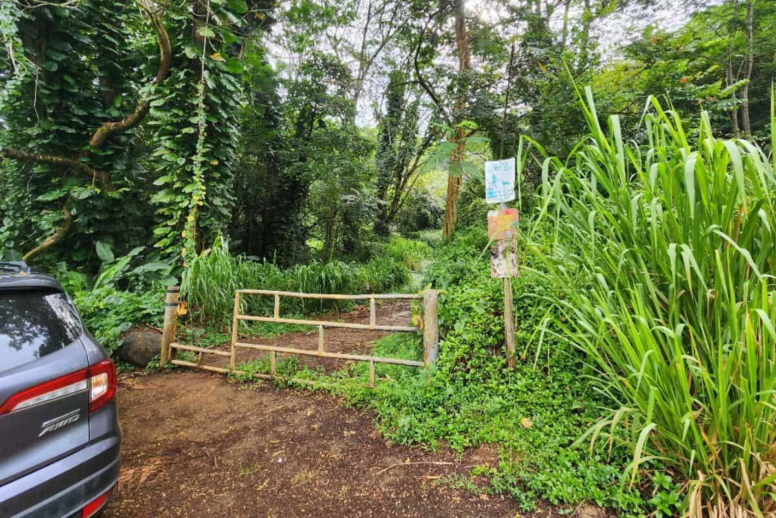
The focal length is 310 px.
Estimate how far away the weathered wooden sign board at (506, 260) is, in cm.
239.5
